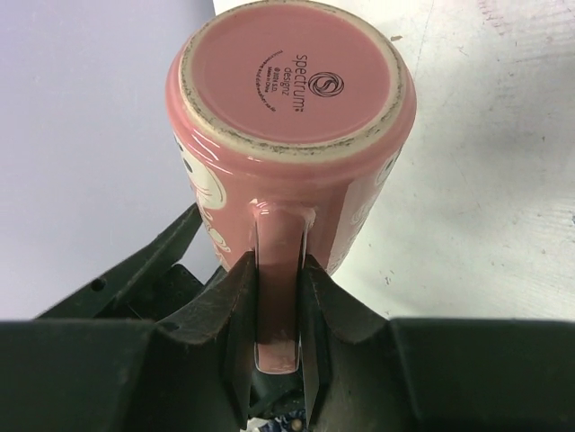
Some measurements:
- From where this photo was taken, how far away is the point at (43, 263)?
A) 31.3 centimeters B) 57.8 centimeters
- B
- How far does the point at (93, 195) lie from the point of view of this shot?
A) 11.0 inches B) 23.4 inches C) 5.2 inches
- B
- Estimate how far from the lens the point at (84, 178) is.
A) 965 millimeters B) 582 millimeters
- B
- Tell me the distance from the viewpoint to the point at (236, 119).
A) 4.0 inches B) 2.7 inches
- A
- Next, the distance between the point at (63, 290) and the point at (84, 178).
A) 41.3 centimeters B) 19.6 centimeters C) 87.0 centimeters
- B
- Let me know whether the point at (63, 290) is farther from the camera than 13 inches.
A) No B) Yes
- B
